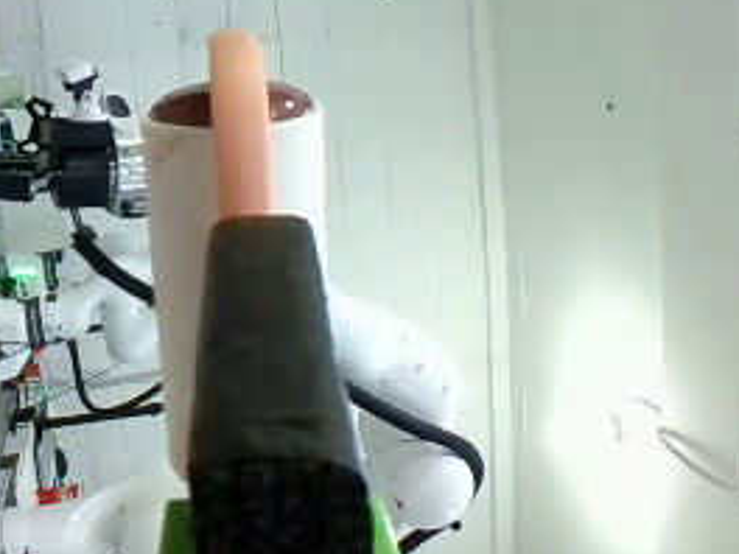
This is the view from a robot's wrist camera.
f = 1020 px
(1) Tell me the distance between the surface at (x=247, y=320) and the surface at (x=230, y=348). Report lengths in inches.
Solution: 0.3 inches
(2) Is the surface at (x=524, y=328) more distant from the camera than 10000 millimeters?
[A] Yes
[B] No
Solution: B
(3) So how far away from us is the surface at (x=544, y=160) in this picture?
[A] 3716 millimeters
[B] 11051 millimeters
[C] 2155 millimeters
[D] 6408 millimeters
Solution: A
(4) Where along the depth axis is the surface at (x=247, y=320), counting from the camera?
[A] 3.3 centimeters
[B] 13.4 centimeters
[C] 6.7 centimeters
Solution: B
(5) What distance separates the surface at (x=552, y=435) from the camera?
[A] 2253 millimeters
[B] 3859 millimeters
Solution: B
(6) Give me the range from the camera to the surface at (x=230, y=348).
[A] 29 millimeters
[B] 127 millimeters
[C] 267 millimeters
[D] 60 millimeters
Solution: B
